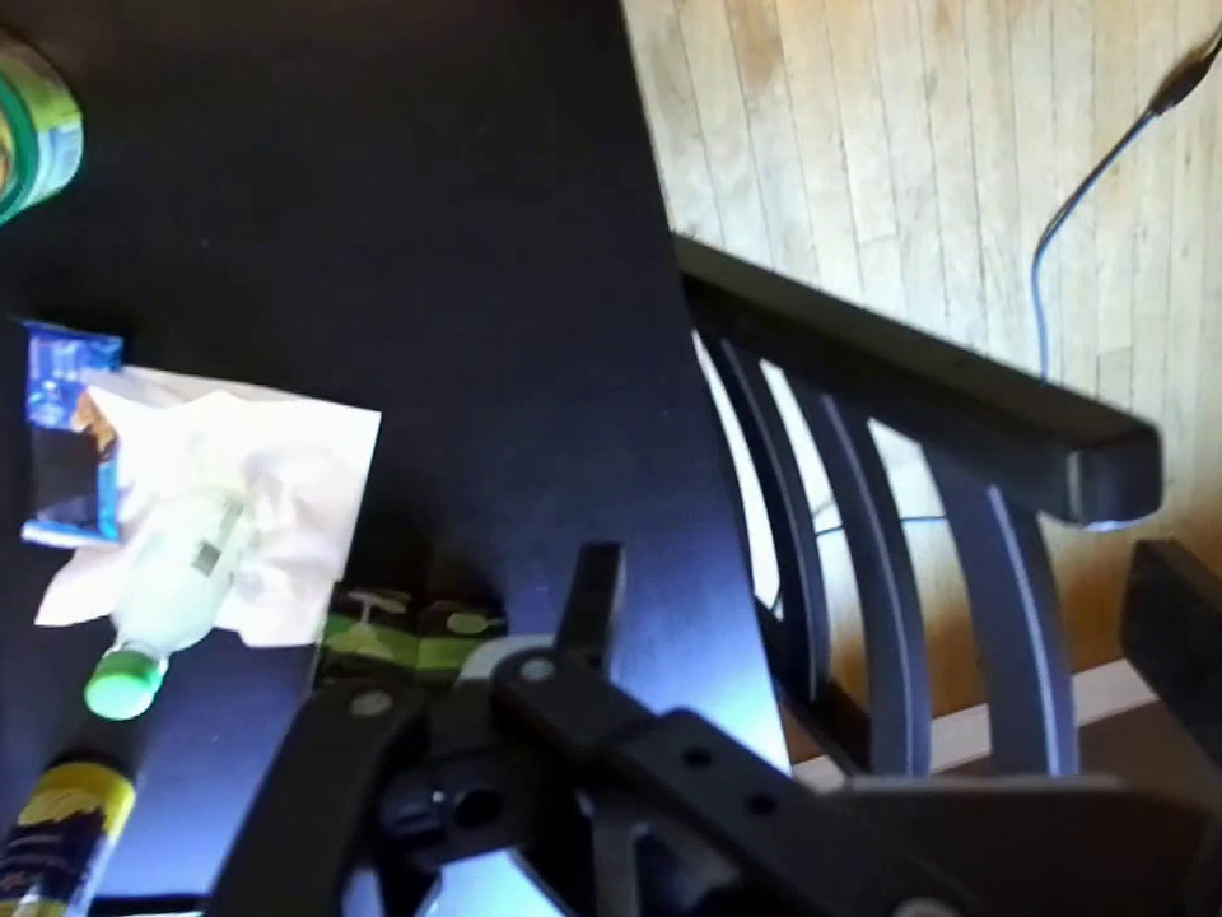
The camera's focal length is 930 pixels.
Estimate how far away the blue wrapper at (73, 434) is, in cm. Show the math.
Real size ≈ 4.3 cm
Edges: (31, 434), (115, 435)
Size in the image = √((115 − 31)² + (435 − 434)²) = 84 px
Depth = focal length × real size ÷ size in the image = 930 × 4.3 ÷ 84 = 47.6 cm
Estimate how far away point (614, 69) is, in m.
0.494
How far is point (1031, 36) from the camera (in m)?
1.307
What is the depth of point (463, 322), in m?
0.538
